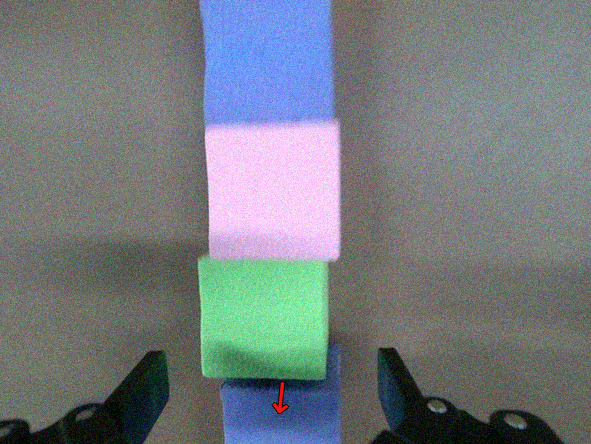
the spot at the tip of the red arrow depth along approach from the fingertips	8 millimeters
